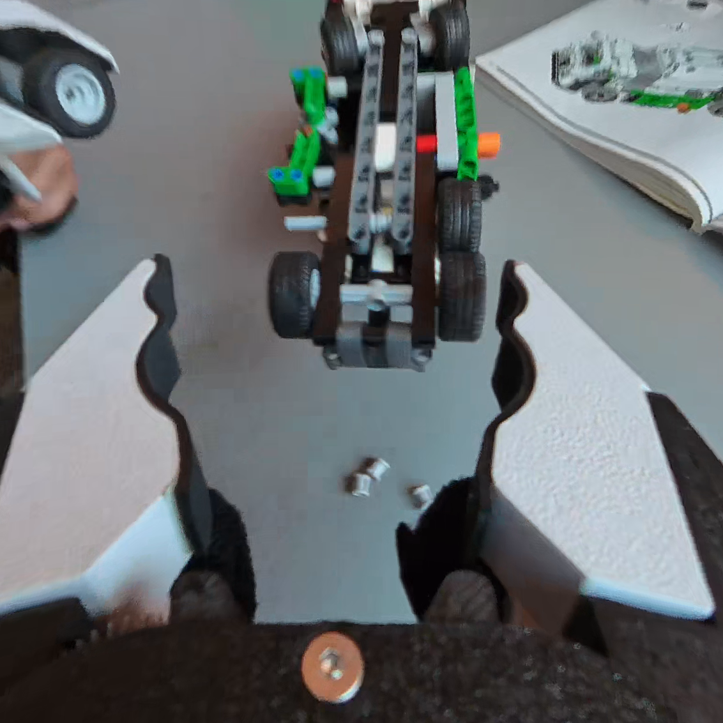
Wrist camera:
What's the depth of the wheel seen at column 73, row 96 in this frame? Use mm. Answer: 171 mm.
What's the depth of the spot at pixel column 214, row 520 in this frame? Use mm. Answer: 227 mm.
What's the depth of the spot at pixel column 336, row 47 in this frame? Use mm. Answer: 223 mm.
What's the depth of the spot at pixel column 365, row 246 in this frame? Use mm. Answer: 180 mm.
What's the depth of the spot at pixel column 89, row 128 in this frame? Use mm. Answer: 179 mm.
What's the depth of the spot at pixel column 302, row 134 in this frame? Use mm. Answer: 208 mm.
